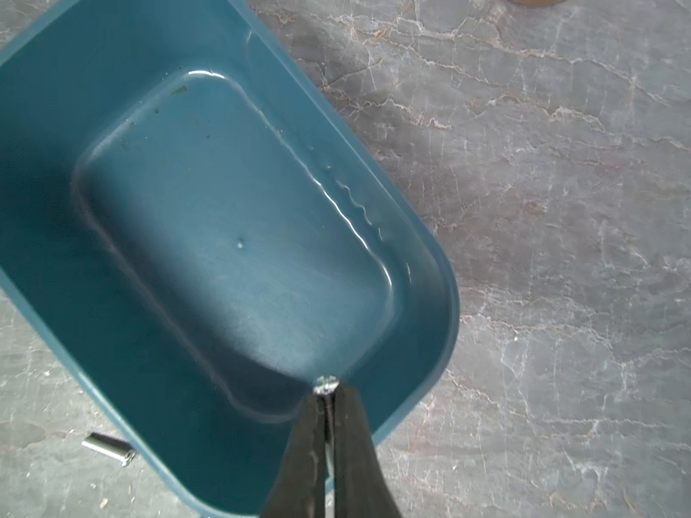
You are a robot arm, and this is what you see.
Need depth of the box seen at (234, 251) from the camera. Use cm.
19.7 centimetres

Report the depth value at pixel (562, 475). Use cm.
22.9 centimetres

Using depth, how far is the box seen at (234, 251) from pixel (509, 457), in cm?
24.4 centimetres

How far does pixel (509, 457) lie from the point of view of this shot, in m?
0.224 metres

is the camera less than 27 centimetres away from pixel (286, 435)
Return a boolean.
true

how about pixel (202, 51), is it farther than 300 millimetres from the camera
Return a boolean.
false

